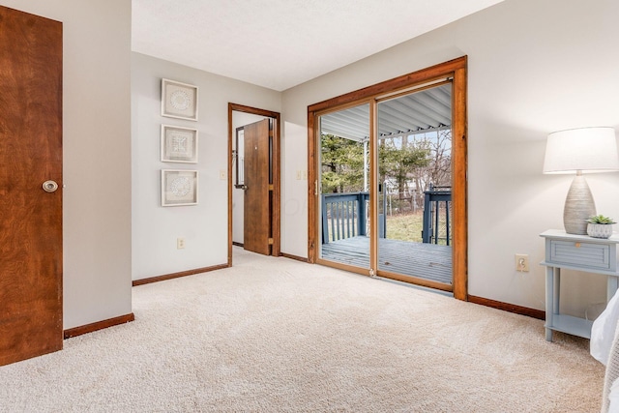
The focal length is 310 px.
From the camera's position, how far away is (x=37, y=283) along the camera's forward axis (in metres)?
1.68

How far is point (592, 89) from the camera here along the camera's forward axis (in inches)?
77.3

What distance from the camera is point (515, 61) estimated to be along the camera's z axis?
7.37 ft

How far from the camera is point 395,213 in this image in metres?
4.14

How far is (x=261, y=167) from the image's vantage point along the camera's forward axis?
4.53 meters

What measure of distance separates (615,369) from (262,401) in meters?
1.18

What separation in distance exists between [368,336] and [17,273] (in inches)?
76.9

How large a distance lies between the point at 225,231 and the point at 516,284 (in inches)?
114

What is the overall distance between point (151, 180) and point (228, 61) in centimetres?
146

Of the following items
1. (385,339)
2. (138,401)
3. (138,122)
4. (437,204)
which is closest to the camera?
(138,401)

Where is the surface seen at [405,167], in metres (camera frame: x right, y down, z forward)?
(1.17, -0.47, 3.82)

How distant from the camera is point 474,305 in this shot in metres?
2.45

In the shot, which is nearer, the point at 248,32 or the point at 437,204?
the point at 248,32

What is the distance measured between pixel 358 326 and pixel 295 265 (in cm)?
179

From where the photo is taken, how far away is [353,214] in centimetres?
538

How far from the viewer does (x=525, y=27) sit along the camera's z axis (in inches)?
86.1

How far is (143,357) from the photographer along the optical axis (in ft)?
5.47

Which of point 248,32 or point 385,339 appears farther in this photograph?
point 248,32

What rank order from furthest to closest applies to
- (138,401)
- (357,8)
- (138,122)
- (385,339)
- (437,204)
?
(437,204)
(138,122)
(357,8)
(385,339)
(138,401)

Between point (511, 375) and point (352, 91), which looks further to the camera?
point (352, 91)

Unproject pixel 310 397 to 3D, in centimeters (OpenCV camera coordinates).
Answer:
(1, 82, 135)

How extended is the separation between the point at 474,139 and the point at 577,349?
60.0 inches

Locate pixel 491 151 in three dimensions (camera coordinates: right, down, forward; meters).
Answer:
(1.38, -0.42, 2.38)
